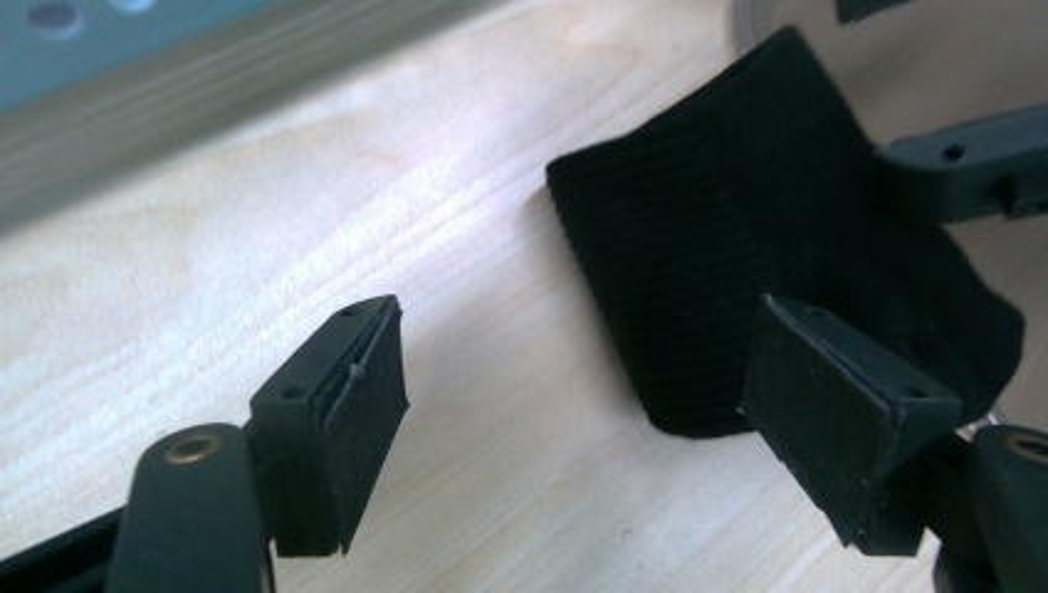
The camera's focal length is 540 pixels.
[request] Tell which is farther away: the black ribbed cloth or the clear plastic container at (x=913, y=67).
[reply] clear plastic container
